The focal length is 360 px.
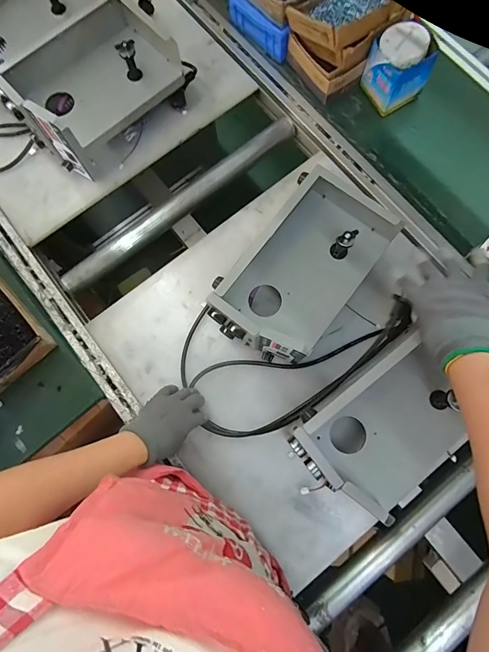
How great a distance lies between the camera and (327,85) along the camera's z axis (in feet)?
2.334

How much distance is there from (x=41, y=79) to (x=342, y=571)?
1024 millimetres

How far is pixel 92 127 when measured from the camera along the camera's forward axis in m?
0.663

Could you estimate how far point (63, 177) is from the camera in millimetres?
725

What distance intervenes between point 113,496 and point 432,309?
40.0 centimetres

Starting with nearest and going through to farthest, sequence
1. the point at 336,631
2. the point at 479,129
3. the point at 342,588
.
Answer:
the point at 342,588 < the point at 479,129 < the point at 336,631

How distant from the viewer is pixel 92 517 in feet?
0.849

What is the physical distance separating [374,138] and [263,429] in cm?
61.7

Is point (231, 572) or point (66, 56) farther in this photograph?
point (66, 56)

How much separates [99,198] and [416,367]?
2.205 ft

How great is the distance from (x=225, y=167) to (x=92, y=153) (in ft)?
0.850

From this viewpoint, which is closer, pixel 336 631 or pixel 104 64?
pixel 104 64

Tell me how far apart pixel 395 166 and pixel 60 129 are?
0.614 m

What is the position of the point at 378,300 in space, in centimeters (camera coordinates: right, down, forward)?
(25.3, -4.8, 68.0)

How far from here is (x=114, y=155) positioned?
72.9 centimetres

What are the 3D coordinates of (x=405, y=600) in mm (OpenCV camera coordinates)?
(464, 791, 1032)

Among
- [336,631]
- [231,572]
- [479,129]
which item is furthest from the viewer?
[336,631]

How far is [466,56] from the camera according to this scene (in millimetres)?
737

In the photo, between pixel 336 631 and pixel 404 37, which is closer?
pixel 404 37

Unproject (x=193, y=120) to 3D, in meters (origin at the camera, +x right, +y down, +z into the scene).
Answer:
(-0.107, -0.435, 0.769)

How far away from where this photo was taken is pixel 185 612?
21.5 cm

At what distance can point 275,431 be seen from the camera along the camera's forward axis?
0.640 meters

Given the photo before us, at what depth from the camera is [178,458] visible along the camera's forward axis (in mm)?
630
